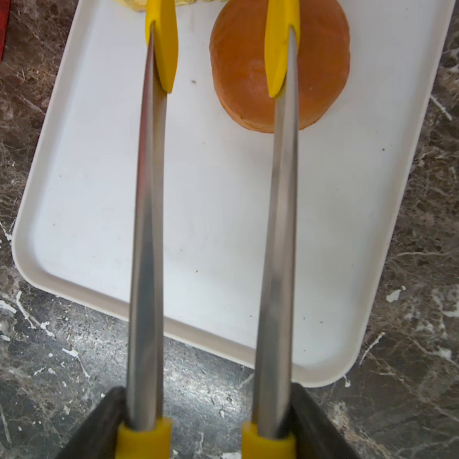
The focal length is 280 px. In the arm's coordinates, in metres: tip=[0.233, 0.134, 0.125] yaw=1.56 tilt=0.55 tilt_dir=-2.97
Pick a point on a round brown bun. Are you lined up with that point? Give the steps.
Round brown bun: at (238, 31)
Spot straight below the gripper: (223, 326)
Gap right in the image ≈ 0.010 m
Gap up in the image ≈ 0.166 m
Image right, in the arm's axes = (cos(yaw), sin(yaw)) = (cos(1.56), sin(1.56)) = (0.011, 1.000)
Image up, in the arm's axes = (-sin(yaw), cos(yaw)) = (-1.000, 0.011)
Move = gap right · image right + gap up · image up = 0.010 · (0.011, 1.000) + 0.166 · (-1.000, 0.011) = (-0.166, 0.012) m
Target = tip + move = (0.233, 0.134) + (-0.166, 0.012) = (0.067, 0.146) m
Distance to move = √((-0.166)² + 0.012²) = 0.166 m
Lined up (within 0.02 m)? 0.166 ≥ 0.02, so no
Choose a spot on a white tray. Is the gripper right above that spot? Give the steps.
White tray: at (72, 232)
Spot straight below the gripper: (223, 326)
Gap right in the image ≈ -0.124 m
Gap up in the image ≈ 0.066 m
Image right, in the arm's axes = (cos(yaw), sin(yaw)) = (cos(1.56), sin(1.56)) = (0.011, 1.000)
Image up, in the arm's axes = (-sin(yaw), cos(yaw)) = (-1.000, 0.011)
Move = gap right · image right + gap up · image up = -0.124 · (0.011, 1.000) + 0.066 · (-1.000, 0.011) = (-0.067, -0.123) m
Target = tip + move = (0.233, 0.134) + (-0.067, -0.123) = (0.166, 0.011) m
Distance to move = √((-0.067)² + (-0.123)²) = 0.140 m
Lined up (within 0.02 m)? 0.140 ≥ 0.02, so no
